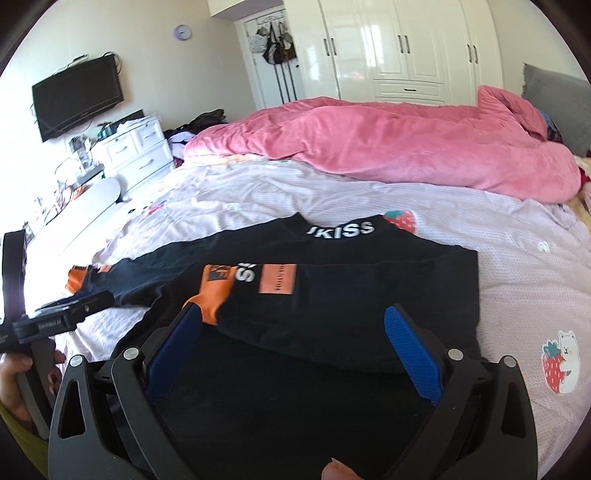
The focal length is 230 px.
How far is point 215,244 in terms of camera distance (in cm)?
35.6

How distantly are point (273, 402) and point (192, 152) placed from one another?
106.7cm

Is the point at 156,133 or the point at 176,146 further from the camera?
the point at 176,146

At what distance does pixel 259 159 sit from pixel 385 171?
39.3 cm

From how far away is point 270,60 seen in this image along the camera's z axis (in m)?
2.41

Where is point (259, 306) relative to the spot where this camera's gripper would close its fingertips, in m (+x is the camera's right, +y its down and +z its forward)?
(-0.040, 0.037, 0.123)

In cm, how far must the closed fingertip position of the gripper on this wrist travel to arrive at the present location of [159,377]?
8.6

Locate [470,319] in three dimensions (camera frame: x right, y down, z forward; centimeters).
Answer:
(18.3, 7.9, 17.1)

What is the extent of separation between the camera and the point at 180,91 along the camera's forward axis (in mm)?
1760

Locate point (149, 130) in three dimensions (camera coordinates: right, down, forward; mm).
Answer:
(-1079, -841, 1285)

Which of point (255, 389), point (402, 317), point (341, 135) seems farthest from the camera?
point (341, 135)

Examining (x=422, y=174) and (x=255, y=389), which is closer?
(x=255, y=389)

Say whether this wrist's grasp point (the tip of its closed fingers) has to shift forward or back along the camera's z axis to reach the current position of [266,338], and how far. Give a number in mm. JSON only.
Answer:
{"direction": "forward", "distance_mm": 83}

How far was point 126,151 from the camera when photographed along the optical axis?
3.801 feet

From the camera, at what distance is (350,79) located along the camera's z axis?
1.94 metres

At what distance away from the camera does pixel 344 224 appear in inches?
12.61

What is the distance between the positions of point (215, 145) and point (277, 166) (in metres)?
0.44

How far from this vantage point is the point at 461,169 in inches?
12.38

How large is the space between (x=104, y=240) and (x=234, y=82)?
299.9 centimetres

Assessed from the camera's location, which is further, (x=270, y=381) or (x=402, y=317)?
(x=270, y=381)

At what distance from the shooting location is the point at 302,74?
6.798ft

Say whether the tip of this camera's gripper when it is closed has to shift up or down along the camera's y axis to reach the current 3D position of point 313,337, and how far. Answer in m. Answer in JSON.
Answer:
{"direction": "down", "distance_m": 0.055}

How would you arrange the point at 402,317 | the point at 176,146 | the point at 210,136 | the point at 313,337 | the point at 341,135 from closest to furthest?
the point at 402,317
the point at 313,337
the point at 341,135
the point at 210,136
the point at 176,146

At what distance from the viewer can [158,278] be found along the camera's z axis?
30.2 centimetres

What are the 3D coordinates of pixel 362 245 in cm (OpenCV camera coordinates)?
(9.2, 0.3, 29.3)

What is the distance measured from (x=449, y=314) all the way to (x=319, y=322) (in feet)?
0.46

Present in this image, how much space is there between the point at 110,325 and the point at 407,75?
9.184 feet
